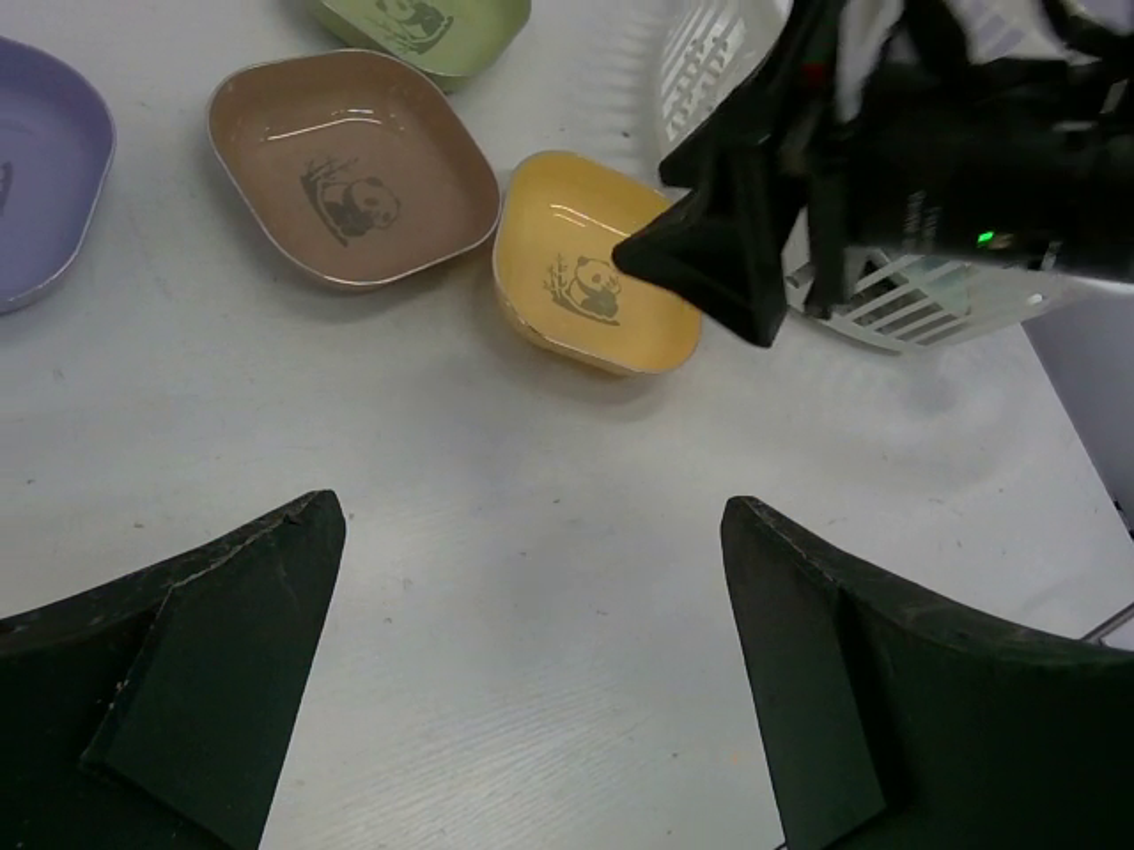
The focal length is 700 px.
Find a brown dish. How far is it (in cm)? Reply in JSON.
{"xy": [351, 160], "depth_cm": 41.6}
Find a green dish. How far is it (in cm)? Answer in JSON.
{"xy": [450, 39], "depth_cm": 48.3}
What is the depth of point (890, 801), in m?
0.07
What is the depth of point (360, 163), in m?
0.42
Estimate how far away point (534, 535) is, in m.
0.39
